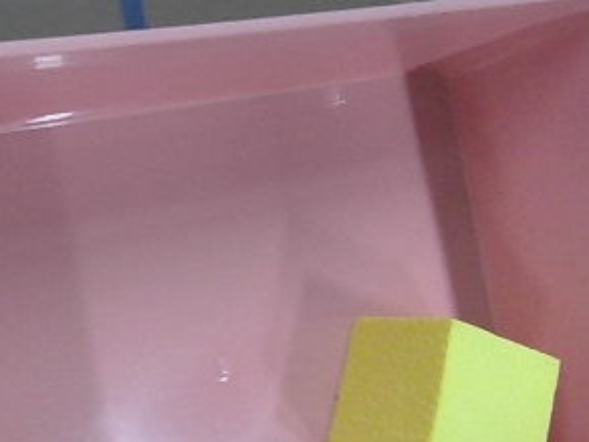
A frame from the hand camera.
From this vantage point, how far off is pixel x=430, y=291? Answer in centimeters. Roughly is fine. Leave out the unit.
45

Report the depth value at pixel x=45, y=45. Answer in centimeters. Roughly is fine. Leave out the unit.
25

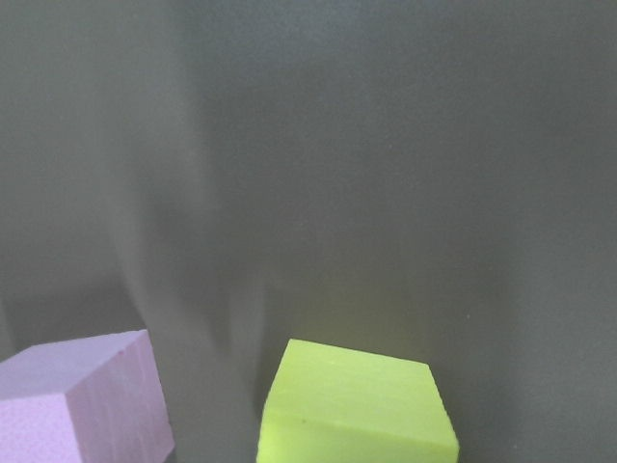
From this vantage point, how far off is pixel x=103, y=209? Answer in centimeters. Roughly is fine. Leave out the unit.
20

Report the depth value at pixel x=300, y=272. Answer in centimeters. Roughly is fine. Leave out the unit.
20

